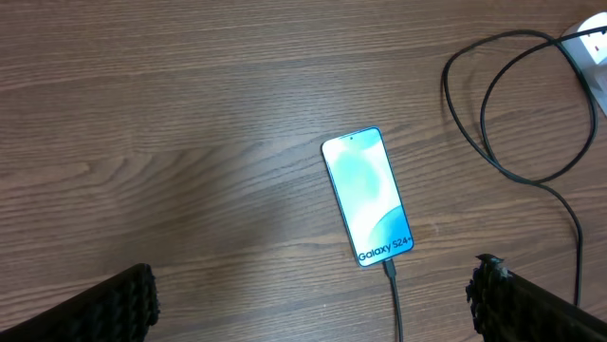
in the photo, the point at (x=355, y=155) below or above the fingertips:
Above.
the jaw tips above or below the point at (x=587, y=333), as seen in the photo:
Above.
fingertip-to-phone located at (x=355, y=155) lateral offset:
6.1 cm right.
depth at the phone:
36.9 cm.
